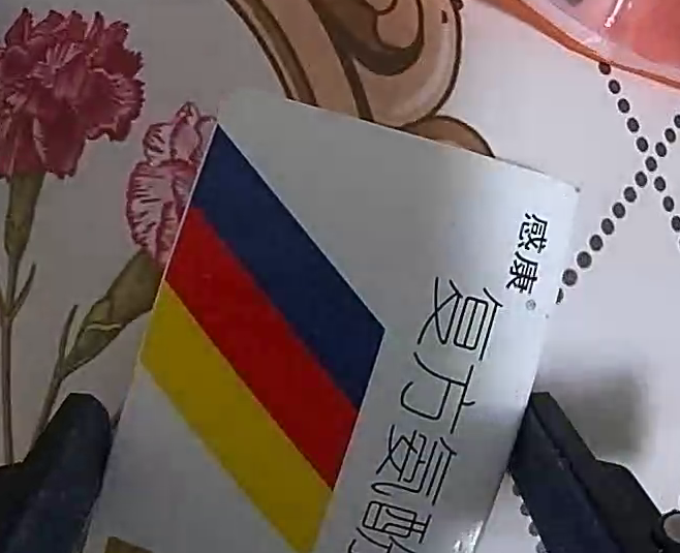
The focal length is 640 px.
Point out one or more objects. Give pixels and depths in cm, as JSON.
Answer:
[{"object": "white medicine box", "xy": [322, 436], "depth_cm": 13.1}]

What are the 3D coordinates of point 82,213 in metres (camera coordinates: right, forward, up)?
(-0.064, 0.149, 0.015)

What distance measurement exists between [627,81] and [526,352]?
0.261ft

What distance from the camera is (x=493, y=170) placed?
0.133 meters

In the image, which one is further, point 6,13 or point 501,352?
point 6,13

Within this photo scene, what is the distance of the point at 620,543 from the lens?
0.082 meters

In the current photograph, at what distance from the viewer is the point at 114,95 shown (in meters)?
0.153

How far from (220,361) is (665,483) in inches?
4.37

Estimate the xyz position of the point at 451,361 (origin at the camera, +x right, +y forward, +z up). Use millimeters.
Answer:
(23, 133, -18)

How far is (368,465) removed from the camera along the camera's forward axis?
0.131m

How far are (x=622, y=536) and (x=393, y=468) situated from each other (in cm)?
5.7

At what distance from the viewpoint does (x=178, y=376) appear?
13.2 cm

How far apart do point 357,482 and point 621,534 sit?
0.061 meters

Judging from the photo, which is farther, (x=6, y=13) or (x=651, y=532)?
(x=6, y=13)

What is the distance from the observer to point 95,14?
15.6 centimetres

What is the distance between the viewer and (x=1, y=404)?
0.143 m

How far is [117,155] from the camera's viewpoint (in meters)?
0.151

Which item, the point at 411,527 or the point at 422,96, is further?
the point at 422,96
